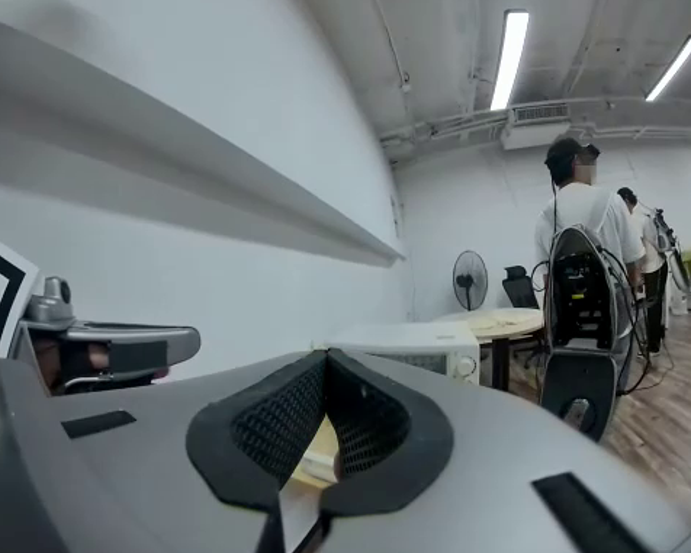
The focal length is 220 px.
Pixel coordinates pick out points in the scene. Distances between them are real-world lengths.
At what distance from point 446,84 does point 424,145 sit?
120.8 cm

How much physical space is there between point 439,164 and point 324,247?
3204mm

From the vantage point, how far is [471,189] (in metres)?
3.083

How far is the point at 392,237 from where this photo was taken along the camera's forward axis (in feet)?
7.331

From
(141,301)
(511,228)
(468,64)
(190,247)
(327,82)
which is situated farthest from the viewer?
(511,228)

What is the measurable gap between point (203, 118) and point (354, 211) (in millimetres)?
864

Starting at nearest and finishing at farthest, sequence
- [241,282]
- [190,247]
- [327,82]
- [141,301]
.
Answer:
[141,301], [190,247], [241,282], [327,82]

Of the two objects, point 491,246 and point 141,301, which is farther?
point 491,246

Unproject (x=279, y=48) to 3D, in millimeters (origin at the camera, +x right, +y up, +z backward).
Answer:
(-225, 831, -524)

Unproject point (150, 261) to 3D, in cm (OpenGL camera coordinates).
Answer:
(-38.7, 1.7, -34.0)

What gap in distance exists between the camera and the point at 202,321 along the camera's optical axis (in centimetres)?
45.8

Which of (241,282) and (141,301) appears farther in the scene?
(241,282)

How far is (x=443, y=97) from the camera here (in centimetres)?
210.5

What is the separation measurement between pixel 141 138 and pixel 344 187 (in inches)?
33.02

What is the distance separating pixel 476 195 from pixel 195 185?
3721 mm

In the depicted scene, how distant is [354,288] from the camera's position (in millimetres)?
1499

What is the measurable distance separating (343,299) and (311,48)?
1.463m

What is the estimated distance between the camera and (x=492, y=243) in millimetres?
2998

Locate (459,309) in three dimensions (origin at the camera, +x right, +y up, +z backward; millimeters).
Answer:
(1727, -533, -3210)

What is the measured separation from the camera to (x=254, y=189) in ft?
1.939

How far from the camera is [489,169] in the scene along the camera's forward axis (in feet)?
9.613

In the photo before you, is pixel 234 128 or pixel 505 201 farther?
pixel 505 201

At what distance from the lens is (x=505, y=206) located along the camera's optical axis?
2.887m
